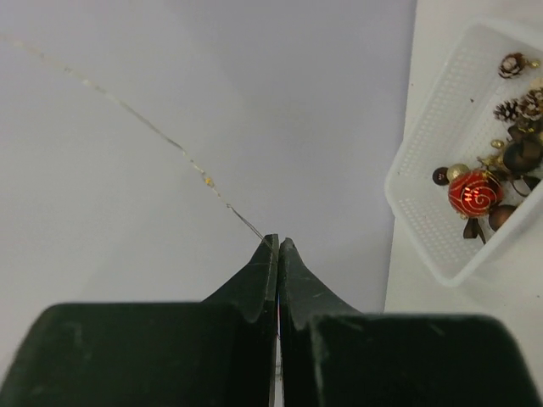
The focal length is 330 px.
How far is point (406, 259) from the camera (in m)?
0.777
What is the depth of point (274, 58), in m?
0.714
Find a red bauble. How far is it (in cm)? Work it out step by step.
Location: (476, 191)
Endpoints: (456, 210), (492, 176)
Size in the image = √((492 − 456)² + (210 − 176)²) = 50 px
Actual size ≈ 7.3 cm
Depth = focal length × actual size ÷ size in the image = 330 × 7.3 ÷ 50 = 48.2 cm
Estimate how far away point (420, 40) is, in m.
0.739
